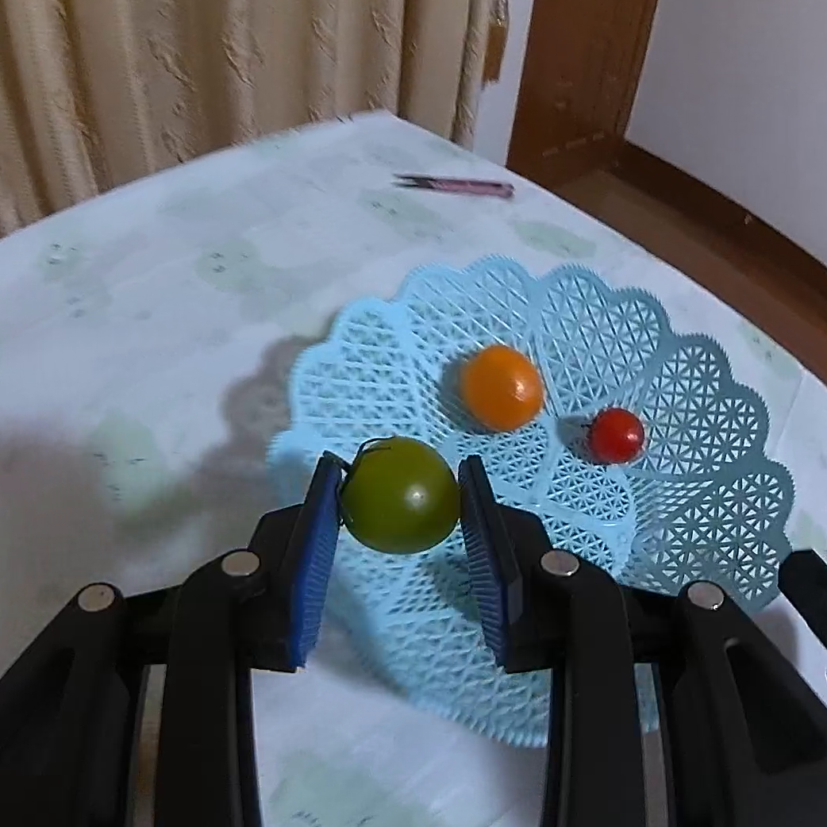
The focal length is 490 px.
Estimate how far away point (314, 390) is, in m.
0.185
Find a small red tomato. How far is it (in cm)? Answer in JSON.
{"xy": [617, 434], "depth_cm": 20.7}
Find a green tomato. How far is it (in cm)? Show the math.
Pixel: (401, 495)
Endpoints: (400, 436), (400, 555)
Apparent span = 555 − 436 = 119 px
True span ≈ 3.0 cm
Distance from the camera = focal length × true span ÷ apparent span = 490 × 3.0 ÷ 119 = 12.4 cm
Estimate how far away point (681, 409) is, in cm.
21.1
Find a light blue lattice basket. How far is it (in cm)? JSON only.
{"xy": [723, 458], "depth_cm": 18.6}
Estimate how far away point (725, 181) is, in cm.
183.7
